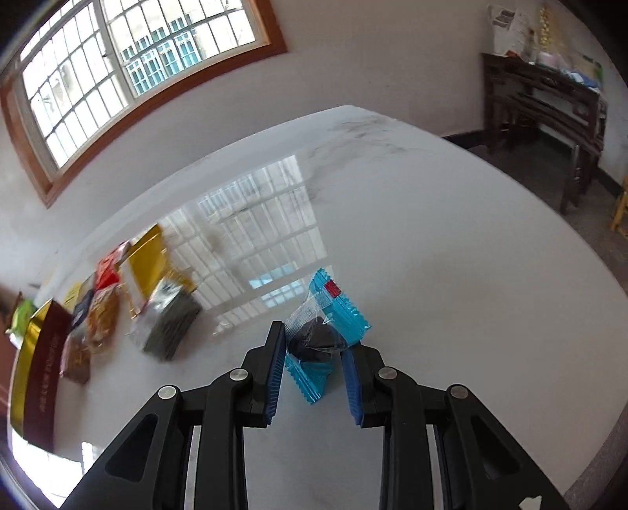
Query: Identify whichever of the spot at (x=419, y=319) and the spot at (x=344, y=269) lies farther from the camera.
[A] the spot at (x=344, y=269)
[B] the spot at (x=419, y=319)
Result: [A] the spot at (x=344, y=269)
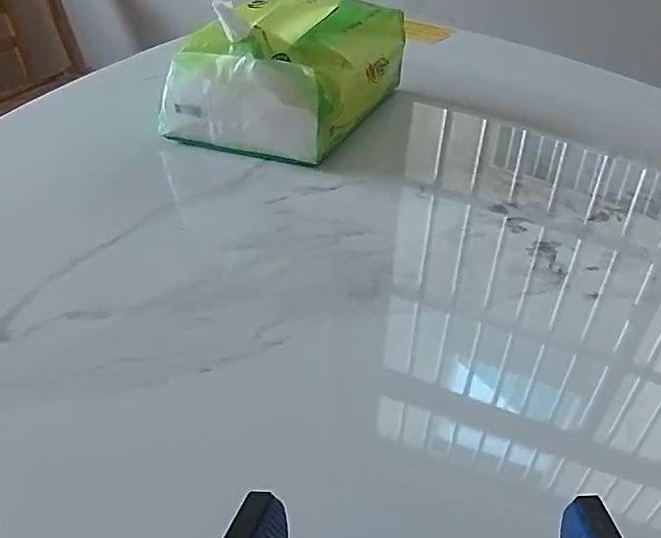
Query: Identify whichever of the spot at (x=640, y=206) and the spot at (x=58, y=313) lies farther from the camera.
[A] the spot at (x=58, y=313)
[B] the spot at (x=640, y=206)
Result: [B] the spot at (x=640, y=206)
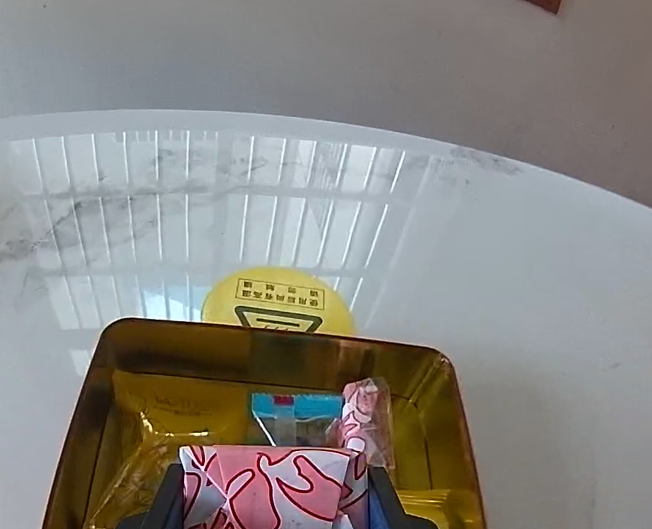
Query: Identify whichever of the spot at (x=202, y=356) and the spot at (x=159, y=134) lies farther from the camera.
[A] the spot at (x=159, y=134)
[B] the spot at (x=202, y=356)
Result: [A] the spot at (x=159, y=134)
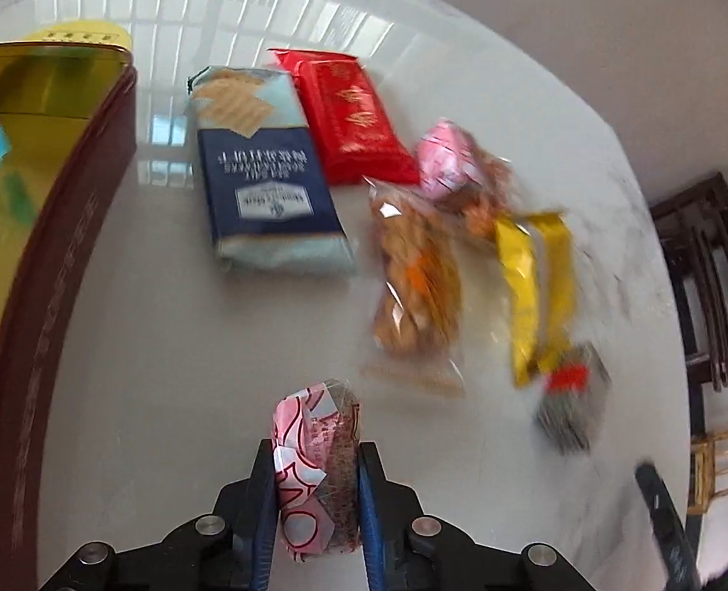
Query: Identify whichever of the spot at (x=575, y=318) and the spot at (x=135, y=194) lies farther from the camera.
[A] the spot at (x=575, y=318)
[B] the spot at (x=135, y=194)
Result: [A] the spot at (x=575, y=318)
